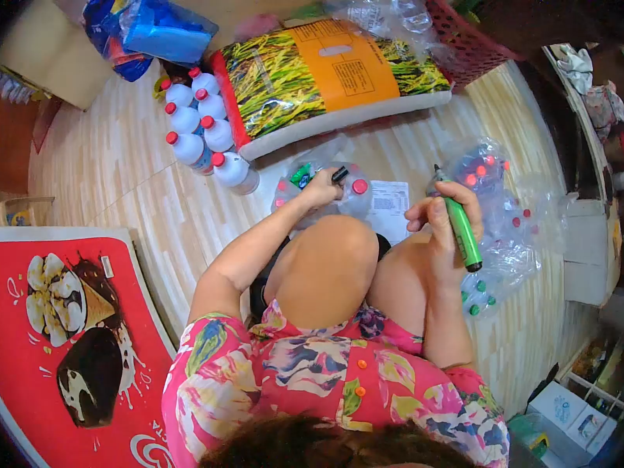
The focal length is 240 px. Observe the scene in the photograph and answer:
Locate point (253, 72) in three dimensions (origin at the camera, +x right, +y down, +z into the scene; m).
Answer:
(-0.139, -0.377, 0.454)

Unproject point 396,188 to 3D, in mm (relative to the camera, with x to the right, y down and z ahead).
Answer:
(269, -145, 717)

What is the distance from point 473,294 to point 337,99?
23.83 inches

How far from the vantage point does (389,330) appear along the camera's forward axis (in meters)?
0.351

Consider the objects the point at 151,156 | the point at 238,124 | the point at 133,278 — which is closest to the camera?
the point at 238,124

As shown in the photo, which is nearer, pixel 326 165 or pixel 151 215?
pixel 326 165

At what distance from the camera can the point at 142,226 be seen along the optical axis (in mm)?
717

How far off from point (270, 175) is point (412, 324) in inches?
22.40

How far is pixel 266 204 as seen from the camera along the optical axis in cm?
71.4

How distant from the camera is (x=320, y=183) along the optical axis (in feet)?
1.491

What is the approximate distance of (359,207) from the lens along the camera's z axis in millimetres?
525

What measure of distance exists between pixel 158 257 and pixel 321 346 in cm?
71.2

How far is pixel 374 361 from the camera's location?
0.888 feet

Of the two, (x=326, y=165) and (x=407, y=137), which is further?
(x=407, y=137)

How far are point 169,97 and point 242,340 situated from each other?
0.670 m

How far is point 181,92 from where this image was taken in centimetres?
51.7

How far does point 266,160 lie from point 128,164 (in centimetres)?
60.4

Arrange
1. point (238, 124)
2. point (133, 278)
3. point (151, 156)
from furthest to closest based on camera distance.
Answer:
point (151, 156) > point (133, 278) > point (238, 124)

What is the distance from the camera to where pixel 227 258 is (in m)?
0.358

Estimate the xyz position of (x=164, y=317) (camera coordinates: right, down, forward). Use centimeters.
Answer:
(-53.9, 30.5, 71.4)

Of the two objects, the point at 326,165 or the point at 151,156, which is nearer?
the point at 326,165

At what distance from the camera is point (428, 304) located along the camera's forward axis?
293 millimetres

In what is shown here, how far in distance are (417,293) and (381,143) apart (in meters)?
0.574
